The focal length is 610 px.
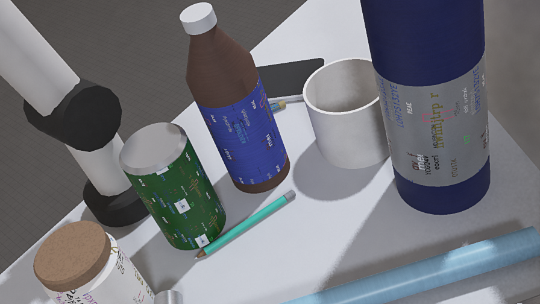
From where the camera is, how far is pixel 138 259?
63.0cm

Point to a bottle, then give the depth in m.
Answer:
(233, 104), 0.566 m

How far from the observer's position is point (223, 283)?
0.579 meters

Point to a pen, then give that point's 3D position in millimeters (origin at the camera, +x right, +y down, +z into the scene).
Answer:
(246,224), at (-23, 72, 614)

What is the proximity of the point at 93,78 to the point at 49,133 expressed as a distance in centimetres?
209.3

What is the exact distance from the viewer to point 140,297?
54.5 cm

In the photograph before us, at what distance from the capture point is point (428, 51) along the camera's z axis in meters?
0.440

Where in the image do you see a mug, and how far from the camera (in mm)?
[349, 129], 597 mm

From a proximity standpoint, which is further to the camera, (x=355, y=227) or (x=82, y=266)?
(x=355, y=227)

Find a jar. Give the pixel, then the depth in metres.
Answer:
(88,268), 0.489 metres

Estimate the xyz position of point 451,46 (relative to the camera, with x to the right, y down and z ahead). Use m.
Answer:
(0.130, -0.075, 0.439)

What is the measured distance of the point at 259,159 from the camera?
617 mm

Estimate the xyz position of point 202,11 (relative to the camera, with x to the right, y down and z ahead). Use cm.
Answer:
(-5.9, -12.1, 53.3)

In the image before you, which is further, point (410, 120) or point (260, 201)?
point (260, 201)

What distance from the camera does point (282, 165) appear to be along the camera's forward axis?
643 mm

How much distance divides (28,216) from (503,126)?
1820mm

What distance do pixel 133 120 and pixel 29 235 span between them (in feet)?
1.847

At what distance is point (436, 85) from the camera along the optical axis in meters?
0.460

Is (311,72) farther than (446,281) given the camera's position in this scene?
Yes

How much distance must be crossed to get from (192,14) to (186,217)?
7.38 inches

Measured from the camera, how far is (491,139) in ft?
2.016
